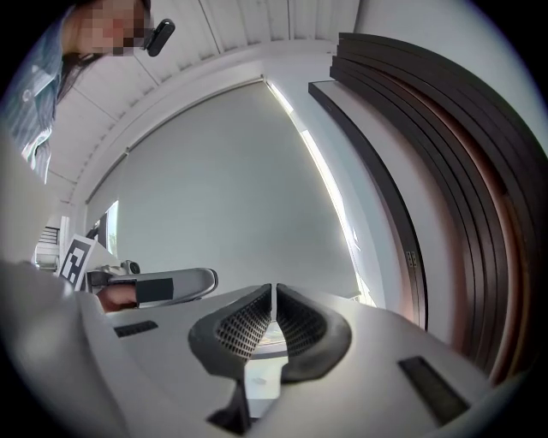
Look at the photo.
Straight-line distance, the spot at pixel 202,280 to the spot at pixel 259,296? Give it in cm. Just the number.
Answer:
5.8
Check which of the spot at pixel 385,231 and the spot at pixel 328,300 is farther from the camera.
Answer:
spot at pixel 385,231
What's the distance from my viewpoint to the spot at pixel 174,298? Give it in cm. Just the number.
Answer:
8.4
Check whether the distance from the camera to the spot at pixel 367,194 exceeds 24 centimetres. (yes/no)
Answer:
yes
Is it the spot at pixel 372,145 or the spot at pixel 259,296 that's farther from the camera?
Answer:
spot at pixel 372,145
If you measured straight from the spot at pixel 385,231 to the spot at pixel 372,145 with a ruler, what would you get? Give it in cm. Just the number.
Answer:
28.1
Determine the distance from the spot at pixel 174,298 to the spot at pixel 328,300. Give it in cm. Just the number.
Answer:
12.2
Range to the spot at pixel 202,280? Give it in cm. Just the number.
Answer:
10.3
